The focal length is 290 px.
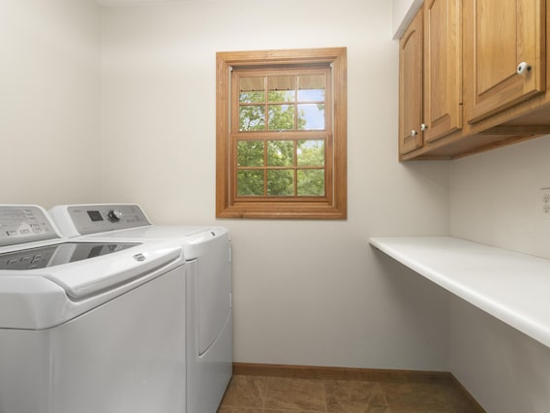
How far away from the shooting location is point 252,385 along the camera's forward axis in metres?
1.88

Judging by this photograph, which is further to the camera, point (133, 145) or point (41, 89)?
point (133, 145)

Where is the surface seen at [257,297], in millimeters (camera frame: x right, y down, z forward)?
(-122, 623, 2010)

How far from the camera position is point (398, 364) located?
192cm

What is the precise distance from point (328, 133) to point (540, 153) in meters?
1.16

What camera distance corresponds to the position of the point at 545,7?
81 cm

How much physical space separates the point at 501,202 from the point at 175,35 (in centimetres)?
226

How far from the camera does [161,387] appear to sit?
1000mm

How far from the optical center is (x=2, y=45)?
4.70 feet

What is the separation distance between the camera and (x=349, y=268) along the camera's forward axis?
195 centimetres

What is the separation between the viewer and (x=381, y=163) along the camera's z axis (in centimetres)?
194

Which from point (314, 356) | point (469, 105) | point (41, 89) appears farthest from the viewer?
point (314, 356)

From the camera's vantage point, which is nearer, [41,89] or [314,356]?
[41,89]

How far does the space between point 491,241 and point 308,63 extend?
5.15 feet

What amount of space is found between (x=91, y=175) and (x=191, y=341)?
142 centimetres

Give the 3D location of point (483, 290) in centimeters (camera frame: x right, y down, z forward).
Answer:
(58, 23, 79)

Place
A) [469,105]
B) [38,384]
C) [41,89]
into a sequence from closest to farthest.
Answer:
[38,384]
[469,105]
[41,89]

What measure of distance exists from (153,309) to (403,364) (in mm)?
1723

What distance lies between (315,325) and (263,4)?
2.21 m

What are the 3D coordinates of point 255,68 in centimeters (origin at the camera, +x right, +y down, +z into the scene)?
(-14, -98, 208)

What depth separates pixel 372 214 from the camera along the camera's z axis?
194 centimetres

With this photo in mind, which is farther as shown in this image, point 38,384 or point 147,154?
point 147,154

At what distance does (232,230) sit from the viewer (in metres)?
2.02
